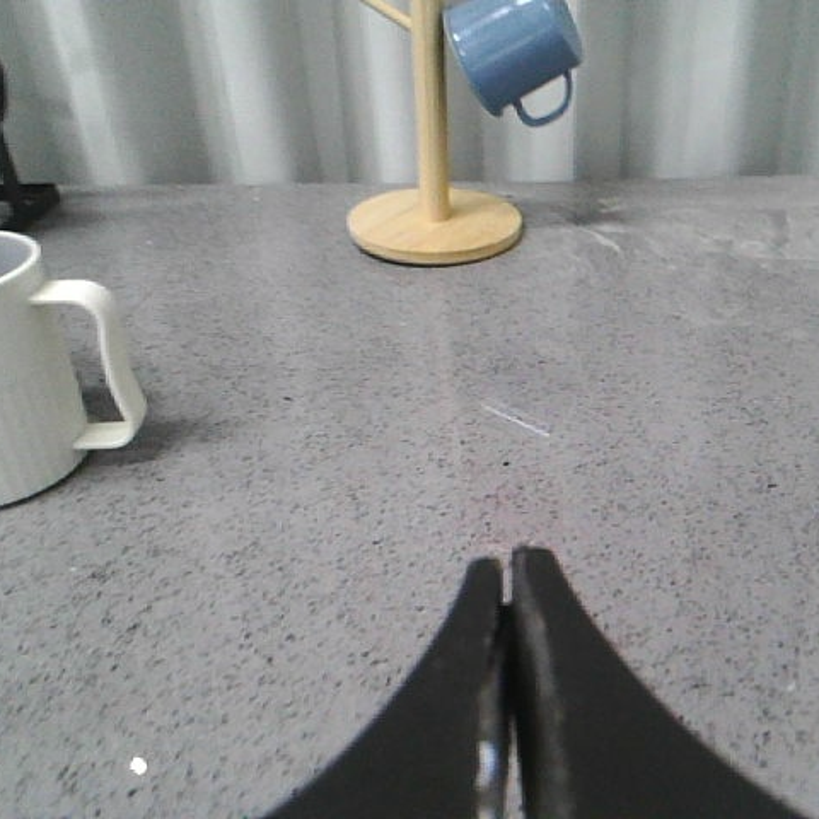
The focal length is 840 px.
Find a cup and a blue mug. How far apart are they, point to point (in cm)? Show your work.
Cup: at (28, 434), depth ≈ 34.7 cm
Blue mug: at (514, 46), depth ≈ 51.8 cm
Gap across the image ≈ 30.4 cm
Depth gap = 51.8 - 34.7 = 17.1 cm
Straight-line distance = √(gap across the image² + depth gap²) = √(30.4² + 17.1²) = 34.9 cm
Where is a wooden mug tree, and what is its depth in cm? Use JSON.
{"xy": [437, 222], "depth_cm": 60.6}
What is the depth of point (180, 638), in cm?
29.1
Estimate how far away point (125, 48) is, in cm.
70.1
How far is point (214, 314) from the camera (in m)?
0.513
